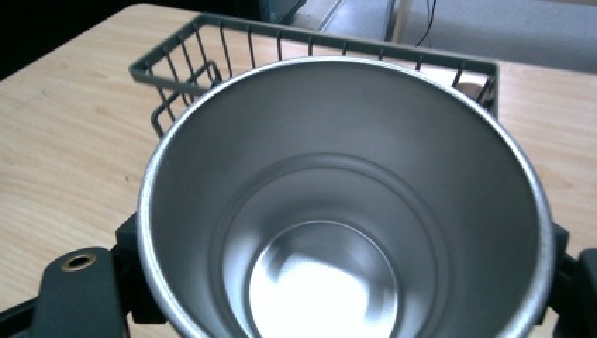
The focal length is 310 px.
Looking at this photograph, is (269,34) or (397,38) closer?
(269,34)

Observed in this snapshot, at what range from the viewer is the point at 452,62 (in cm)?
20.4

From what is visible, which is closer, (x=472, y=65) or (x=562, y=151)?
(x=472, y=65)

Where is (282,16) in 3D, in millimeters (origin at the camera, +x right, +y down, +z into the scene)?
(-89, -869, 1739)

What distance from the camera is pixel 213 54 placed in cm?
41.4

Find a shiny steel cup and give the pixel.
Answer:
[338,233]

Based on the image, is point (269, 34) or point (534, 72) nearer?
point (269, 34)

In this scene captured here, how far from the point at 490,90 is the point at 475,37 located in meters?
1.906

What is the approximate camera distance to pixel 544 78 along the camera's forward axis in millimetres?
353

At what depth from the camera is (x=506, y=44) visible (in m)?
1.669

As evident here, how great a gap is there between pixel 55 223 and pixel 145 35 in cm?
31.4

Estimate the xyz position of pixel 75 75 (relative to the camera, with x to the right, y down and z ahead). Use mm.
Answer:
(-287, -120, 391)

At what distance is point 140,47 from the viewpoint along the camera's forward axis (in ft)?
1.416

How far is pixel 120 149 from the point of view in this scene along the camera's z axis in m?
0.303

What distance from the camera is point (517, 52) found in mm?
1613

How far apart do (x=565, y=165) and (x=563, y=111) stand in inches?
3.20

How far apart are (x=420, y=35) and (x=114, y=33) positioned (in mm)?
1673

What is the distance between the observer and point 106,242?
23.9cm
